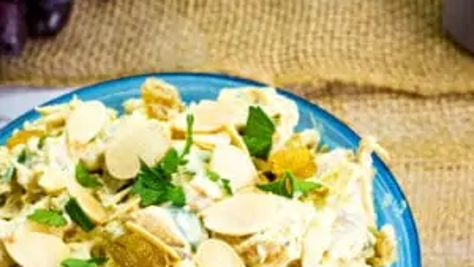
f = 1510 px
Question: Find the depth of the sliced almond at x=244, y=214.
Answer: The camera is 39.8 cm from the sliced almond at x=244, y=214.

Question: Guess how far the spot at pixel x=463, y=169 is from the lens.
Answer: Looks like 52.3 cm.

Question: In this picture, how far from the camera is the spot at pixel x=338, y=29?
Answer: Depth: 57.3 cm.

Question: Let me know the depth of the spot at pixel x=45, y=8.
Answer: That's 54.3 cm.

